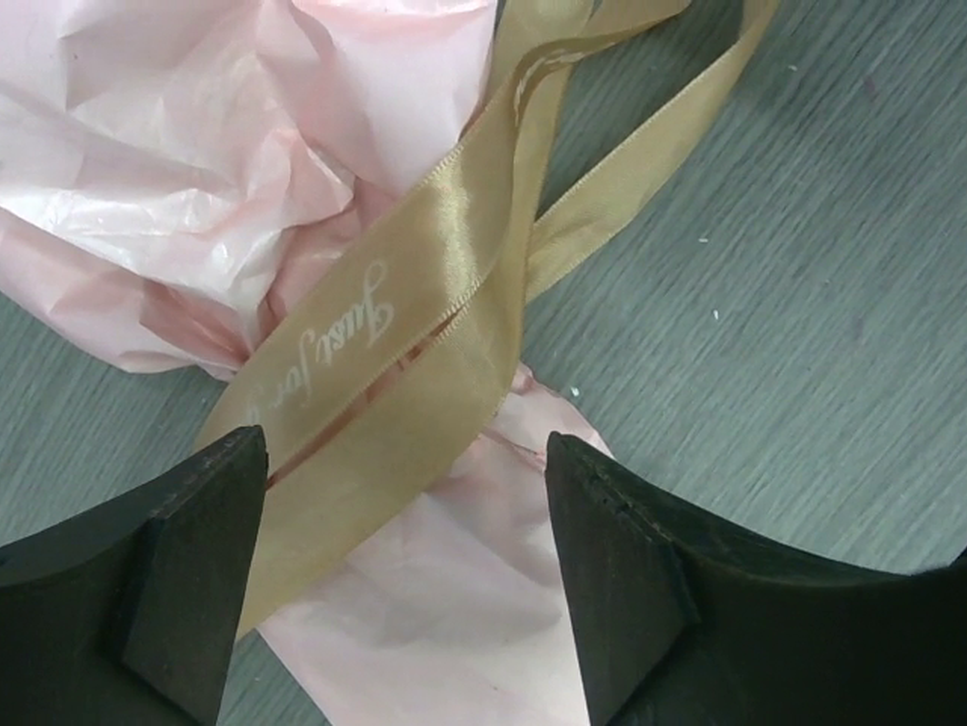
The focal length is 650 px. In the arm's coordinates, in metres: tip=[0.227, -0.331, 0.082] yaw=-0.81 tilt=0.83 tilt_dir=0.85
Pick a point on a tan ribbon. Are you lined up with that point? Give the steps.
Tan ribbon: pixel (413, 306)
Where the gripper would land, going straight down: (403, 442)
Offset right in the image ~ 0.002 m
Offset up in the image ~ 0.031 m
Image right, in the arm's axes = (cos(yaw), sin(yaw)) = (cos(-0.81), sin(-0.81)) = (0.689, -0.724)
Image up, in the arm's axes = (-sin(yaw), cos(yaw)) = (0.724, 0.689)
Move = offset right * image right + offset up * image up = 0.002 * (0.689, -0.724) + 0.031 * (0.724, 0.689) = (0.024, 0.020) m
Target = tip + move = (0.227, -0.331) + (0.024, 0.020) = (0.251, -0.311) m
Distance to move = sqrt(0.024**2 + 0.020**2) = 0.031 m
Lined up (within 0.02 m)? 0.031 >= 0.02, so no
